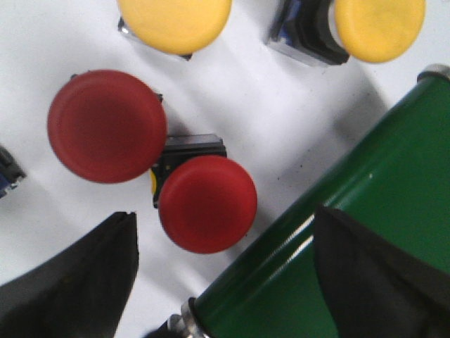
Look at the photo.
L/R of the red button at pixel (107, 127) w.r.t. gripper: left
L/R of the yellow button at pixel (180, 27) w.r.t. gripper: left
remaining fingertip advance to the yellow button at pixel (180, 27): 0.026m
up-down alignment to the yellow button at pixel (180, 27), tool frame: up by 0.071m
the red button at pixel (107, 127) distance along gripper axis: 0.015m
Image vertical correction to aim the jaws at the red button at pixel (107, 127): up
